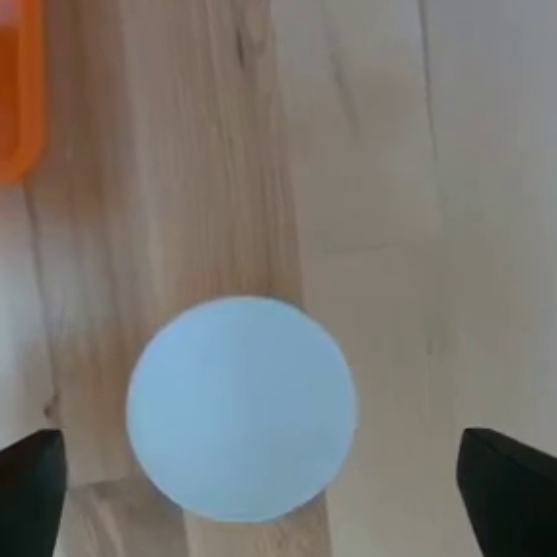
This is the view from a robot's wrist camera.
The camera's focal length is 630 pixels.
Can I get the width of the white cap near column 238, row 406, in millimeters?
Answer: 45 millimeters.
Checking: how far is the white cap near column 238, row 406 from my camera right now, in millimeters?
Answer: 123 millimeters.
